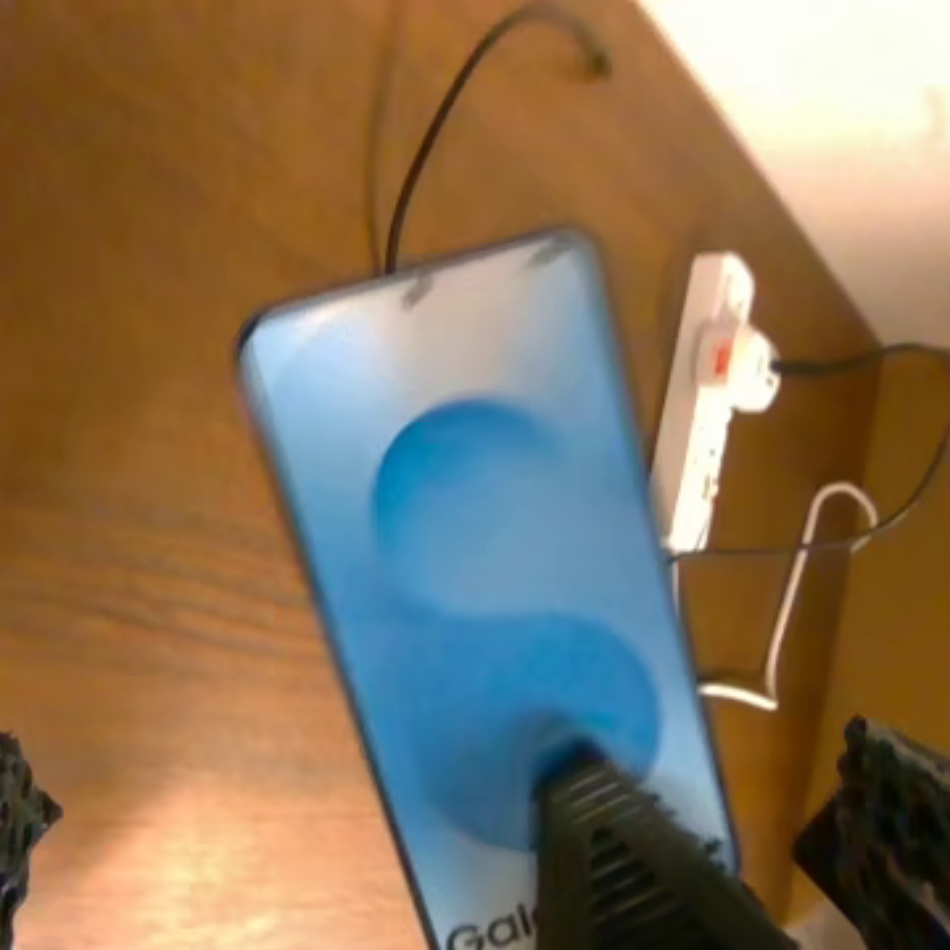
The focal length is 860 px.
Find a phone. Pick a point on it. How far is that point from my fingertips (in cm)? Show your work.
Where the fingertips would meet: pixel (437, 780), depth: about 9.5 cm
Phone: pixel (434, 378), depth: about 17.1 cm
Ahead = object depth - fingertip depth = 17.1 - 9.5 = 7.6 cm
Right of the fingertips: about -0.1 cm
Down from the fingertips: about -5.3 cm
Distance = sqrt(ahead^2 + right^2 + down^2) = sqrt(7.6^2 + (-0.1)^2 + (-5.3)^2) = 9.3 cm
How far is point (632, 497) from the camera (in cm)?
18.4
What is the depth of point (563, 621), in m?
0.183
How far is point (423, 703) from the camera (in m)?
0.180
